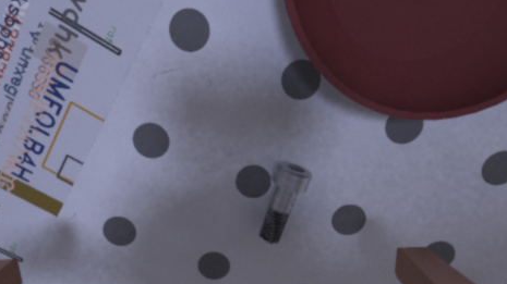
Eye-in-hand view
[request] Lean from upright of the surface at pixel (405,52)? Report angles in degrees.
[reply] 90°
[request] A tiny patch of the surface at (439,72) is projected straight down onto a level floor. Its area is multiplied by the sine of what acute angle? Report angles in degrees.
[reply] 52°
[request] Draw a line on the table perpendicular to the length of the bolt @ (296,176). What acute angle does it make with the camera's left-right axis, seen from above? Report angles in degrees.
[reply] 23°
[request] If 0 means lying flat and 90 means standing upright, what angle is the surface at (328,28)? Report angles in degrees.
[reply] 37°
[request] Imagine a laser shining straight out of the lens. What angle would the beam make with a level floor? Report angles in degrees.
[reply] 75°
